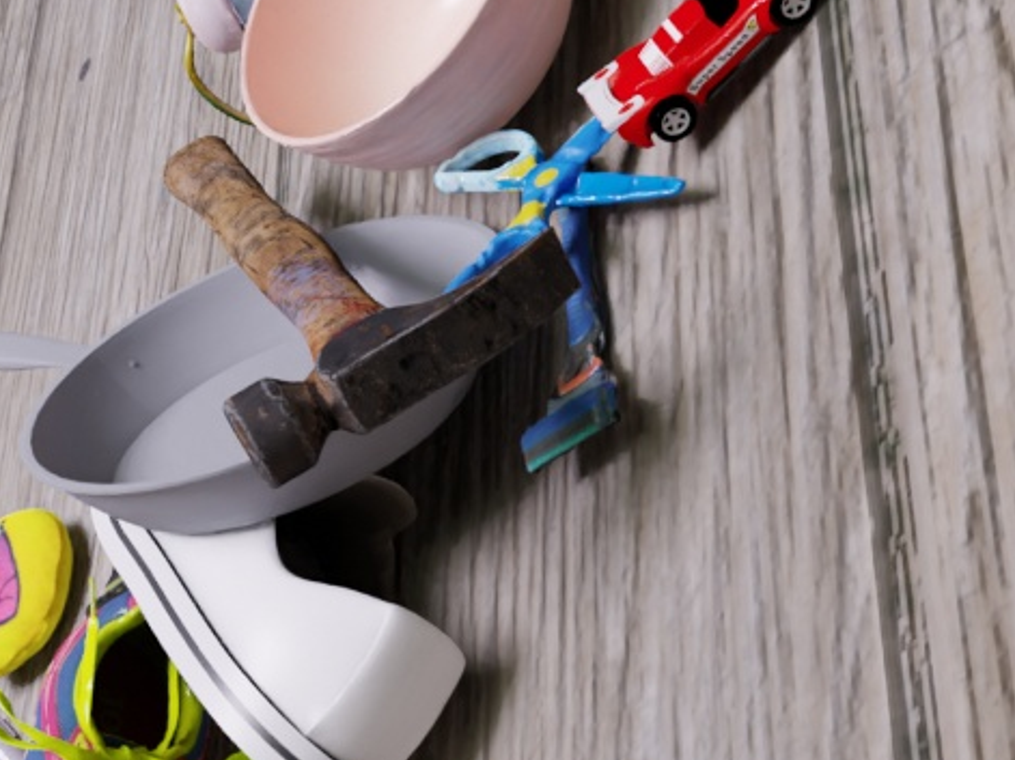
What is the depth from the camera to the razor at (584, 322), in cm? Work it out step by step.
Edge pixels: (579, 207), (547, 465)
Actual size parallel to the image plane ≈ 9.3 cm
Apparent size = sqrt((579 - 547)^2 + (465 - 207)^2) = 260 px
Focal length ≈ 1980 px
Distance = focal length * actual size / apparent size = 1980 * 9.3 / 260 = 70.8 cm
